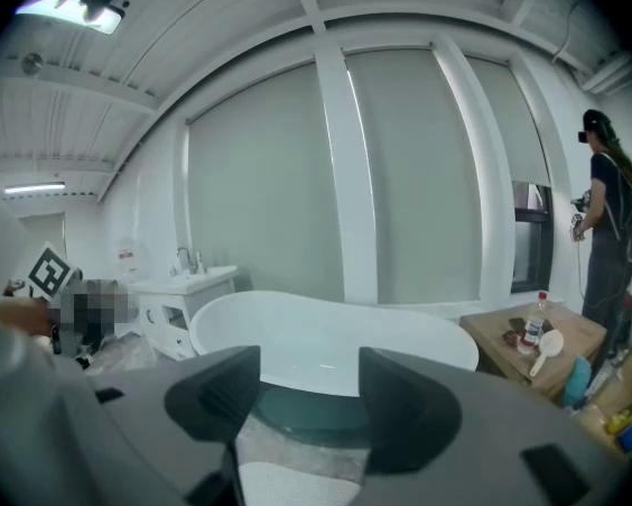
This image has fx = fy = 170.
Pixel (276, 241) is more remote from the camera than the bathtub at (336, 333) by 0.34 meters.
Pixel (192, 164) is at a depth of 1.51 meters.
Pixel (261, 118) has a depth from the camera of 1.24 meters.
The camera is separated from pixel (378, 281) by 1.05 meters.
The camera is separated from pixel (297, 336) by 0.99 meters.
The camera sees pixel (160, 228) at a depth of 1.51 meters.
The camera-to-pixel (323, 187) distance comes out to 1.17 meters.
